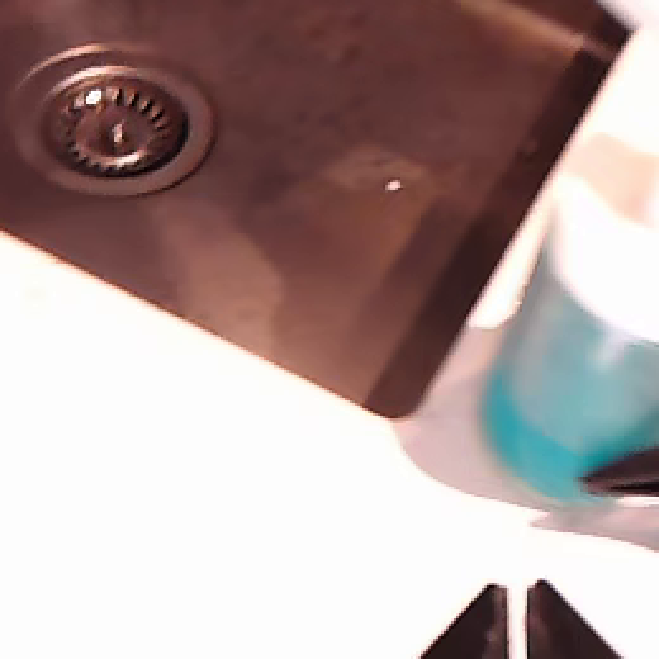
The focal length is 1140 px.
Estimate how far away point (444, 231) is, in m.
0.635
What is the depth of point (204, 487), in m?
0.324
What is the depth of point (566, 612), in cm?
12.2
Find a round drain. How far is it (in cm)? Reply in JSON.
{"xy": [110, 120], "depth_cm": 63.6}
